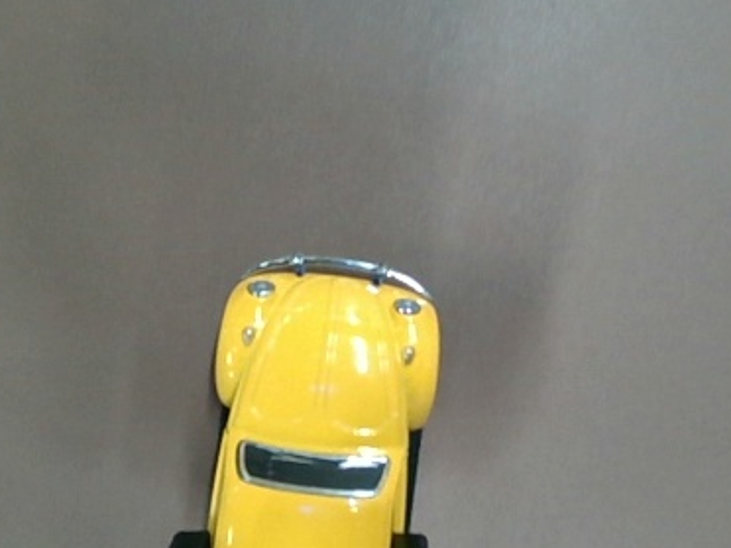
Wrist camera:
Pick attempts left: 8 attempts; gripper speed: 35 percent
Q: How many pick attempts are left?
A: There are 8 pick attempts left.
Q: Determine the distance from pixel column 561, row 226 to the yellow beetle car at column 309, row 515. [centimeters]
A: 8.3
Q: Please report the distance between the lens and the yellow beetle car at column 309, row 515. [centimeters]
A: 14.1
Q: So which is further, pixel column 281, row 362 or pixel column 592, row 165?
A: pixel column 592, row 165
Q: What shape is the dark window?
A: It is a wide rectangle with rounded corners.
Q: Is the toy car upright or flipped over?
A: The toy car is upright.
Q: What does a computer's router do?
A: Directs data between networks
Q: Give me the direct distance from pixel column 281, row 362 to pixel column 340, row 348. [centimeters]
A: 1.2
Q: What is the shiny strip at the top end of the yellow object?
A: A chrome bumper
